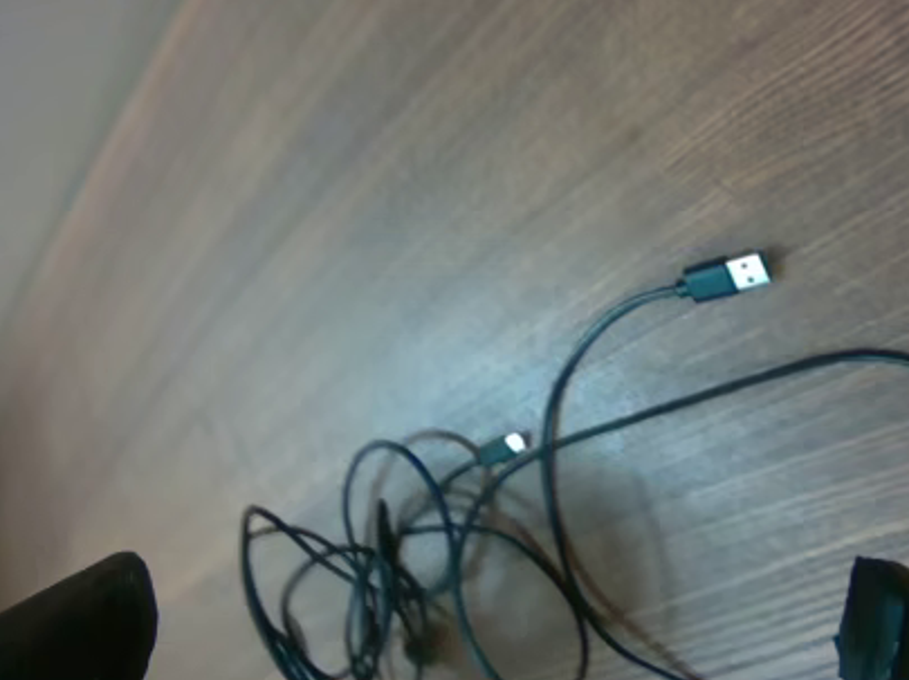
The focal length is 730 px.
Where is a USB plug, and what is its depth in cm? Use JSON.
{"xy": [730, 277], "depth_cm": 26.3}
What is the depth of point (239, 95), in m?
0.487
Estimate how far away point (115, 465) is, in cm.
62.8
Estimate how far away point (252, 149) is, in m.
0.478
